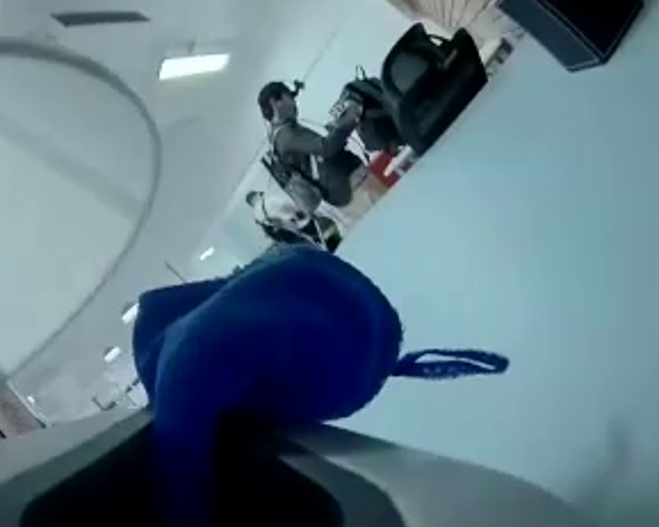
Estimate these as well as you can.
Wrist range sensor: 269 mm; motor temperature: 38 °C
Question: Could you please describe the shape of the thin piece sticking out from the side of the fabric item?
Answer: It is a long, narrow loop.

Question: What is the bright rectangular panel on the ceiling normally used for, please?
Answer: Lighting the room

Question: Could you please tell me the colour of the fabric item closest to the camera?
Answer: Dark blue

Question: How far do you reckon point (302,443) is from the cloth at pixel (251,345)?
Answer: 1.2 in

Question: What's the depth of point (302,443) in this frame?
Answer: 3.3 in

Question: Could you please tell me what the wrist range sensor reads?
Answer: 269 mm

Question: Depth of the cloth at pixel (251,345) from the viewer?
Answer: 3.9 in

